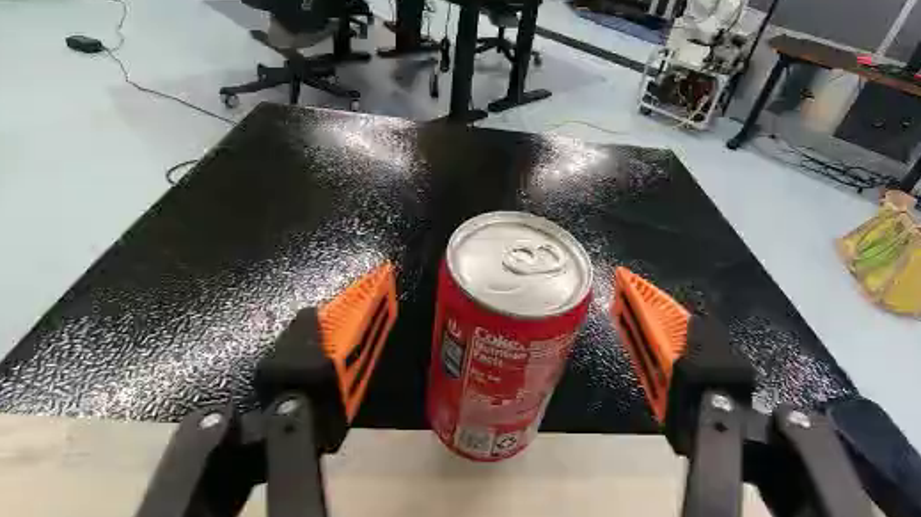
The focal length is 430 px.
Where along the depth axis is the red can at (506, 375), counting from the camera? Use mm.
About 151 millimetres from the camera.

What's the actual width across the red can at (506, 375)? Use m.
roughly 0.051 metres

